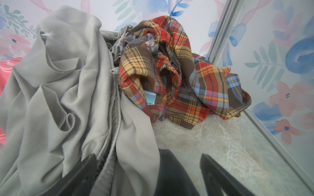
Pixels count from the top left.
The side of the gripper that the beige-grey garment seen at (59, 93) is on is the left.
Depth-wise, along the approach, the beige-grey garment seen at (59, 93) lies in front of the fingers by 0.040 m.
Looking through the wrist camera, the vertical separation between the gripper's forward line and the beige-grey garment seen at (59, 93) is 0.041 m up.
